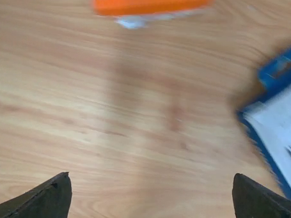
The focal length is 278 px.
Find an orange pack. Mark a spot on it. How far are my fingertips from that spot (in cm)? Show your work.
Where the fingertips would meet: at (151, 178), depth ≈ 14.9 cm
Orange pack: at (154, 2), depth ≈ 22.4 cm
Forward = object depth - fingertip depth = 22.4 - 14.9 = 7.5 cm
Right of the fingertips ≈ 0.1 cm
Down from the fingertips ≈ -13.4 cm
Total distance = √(forward² + right² + down²) = √(7.5² + 0.1² + (-13.4)²) = 15.4 cm
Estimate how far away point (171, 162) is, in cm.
28.2
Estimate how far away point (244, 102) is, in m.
0.27
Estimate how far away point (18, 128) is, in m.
0.27
